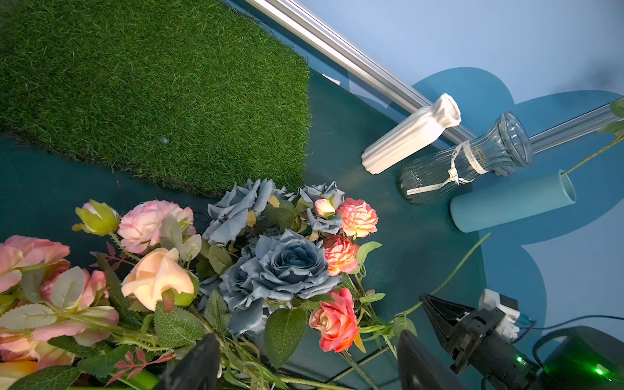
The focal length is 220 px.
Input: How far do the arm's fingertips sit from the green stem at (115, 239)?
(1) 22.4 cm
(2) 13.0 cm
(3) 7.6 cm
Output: (1) 22.4 cm
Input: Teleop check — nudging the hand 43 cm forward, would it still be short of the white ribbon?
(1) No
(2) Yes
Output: (1) No
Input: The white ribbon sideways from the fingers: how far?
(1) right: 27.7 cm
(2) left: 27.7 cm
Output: (1) right: 27.7 cm
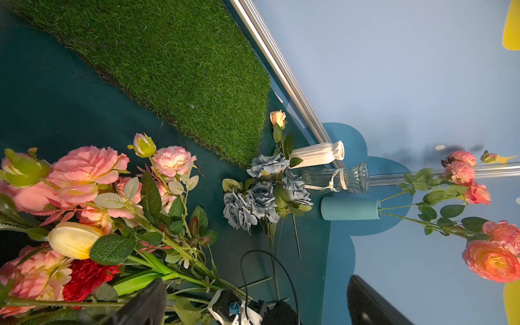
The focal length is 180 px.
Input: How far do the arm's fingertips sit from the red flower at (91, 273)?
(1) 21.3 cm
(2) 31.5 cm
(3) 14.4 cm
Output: (1) 21.3 cm
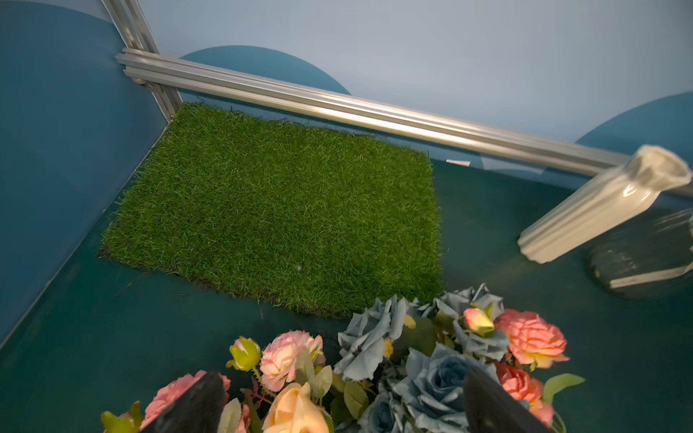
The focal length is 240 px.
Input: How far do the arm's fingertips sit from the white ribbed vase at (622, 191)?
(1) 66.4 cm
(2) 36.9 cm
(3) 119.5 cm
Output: (2) 36.9 cm
